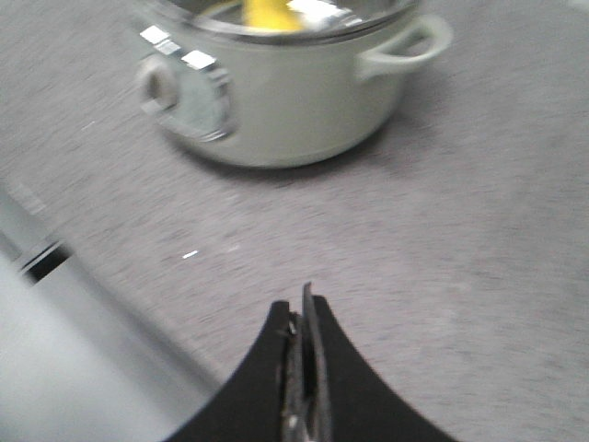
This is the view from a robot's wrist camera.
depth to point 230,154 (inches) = 14.7
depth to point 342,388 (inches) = 2.9
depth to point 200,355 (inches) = 12.2
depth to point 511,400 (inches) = 11.8
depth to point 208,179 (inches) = 15.9
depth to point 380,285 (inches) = 13.6
